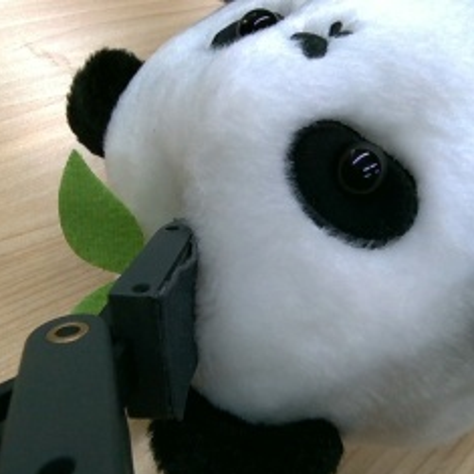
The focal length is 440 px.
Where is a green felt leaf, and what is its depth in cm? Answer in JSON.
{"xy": [103, 237], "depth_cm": 12.0}
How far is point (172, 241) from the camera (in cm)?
8.7
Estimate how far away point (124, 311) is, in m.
0.070
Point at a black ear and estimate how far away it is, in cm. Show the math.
Pixel: (101, 81)
Opposite edges: (78, 140), (115, 51)
Apparent size = √((115 - 78)² + (140 - 51)²) = 96 px
Physical size ≈ 3.1 cm
Depth = focal length · physical size / apparent size = 440 · 3.1 / 96 = 14.2 cm
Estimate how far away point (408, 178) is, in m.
0.096
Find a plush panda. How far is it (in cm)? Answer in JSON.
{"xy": [349, 130], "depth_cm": 9.7}
